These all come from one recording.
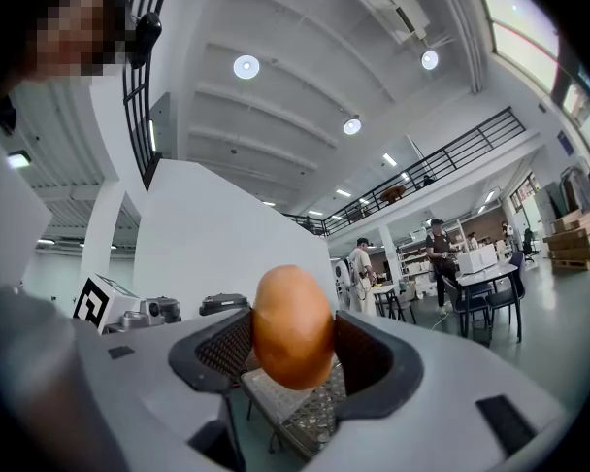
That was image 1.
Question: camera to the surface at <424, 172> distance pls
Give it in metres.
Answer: Its depth is about 3.10 metres.

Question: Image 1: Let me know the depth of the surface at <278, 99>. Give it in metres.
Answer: It's 3.23 metres away.

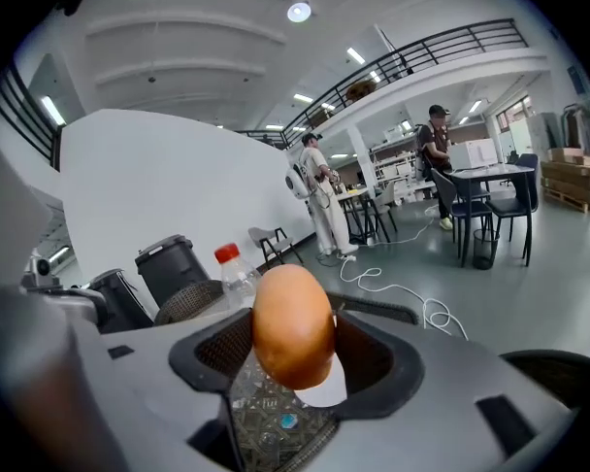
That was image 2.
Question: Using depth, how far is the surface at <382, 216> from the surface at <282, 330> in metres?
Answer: About 3.27 metres apart.

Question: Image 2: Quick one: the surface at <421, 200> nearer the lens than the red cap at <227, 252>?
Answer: No.

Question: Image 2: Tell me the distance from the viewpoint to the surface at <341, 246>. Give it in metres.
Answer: Roughly 1.84 metres.

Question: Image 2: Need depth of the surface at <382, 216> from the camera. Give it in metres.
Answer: The camera is 2.76 metres from the surface at <382, 216>.

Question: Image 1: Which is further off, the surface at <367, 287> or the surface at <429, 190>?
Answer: The surface at <429, 190>, I'd say.

